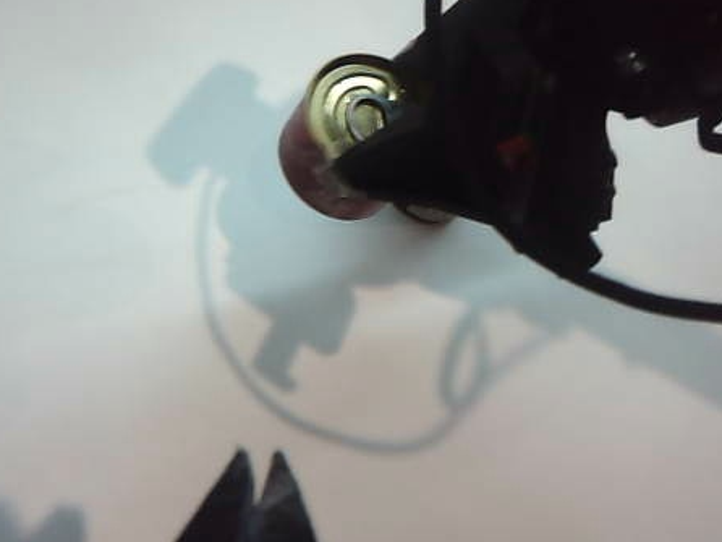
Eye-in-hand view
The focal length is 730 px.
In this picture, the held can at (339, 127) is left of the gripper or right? Right.
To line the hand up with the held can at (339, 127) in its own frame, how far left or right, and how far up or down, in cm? Right: 1.1 centimetres; down: 2.6 centimetres.
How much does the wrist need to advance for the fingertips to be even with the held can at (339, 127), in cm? 16.9 centimetres.
